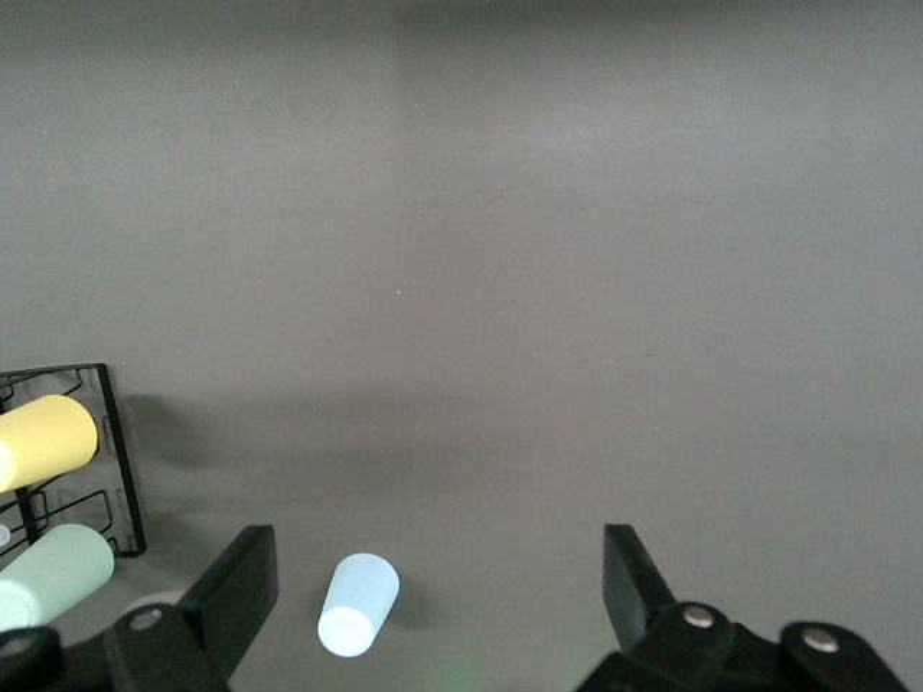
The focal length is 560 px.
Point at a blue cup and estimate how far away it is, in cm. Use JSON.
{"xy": [356, 603], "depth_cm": 55.2}
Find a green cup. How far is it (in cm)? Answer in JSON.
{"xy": [56, 574], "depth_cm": 50.5}
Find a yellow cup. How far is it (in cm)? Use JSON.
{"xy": [45, 441], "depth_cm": 49.1}
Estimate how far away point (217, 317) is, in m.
0.578
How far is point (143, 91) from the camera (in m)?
0.534
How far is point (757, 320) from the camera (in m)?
0.540
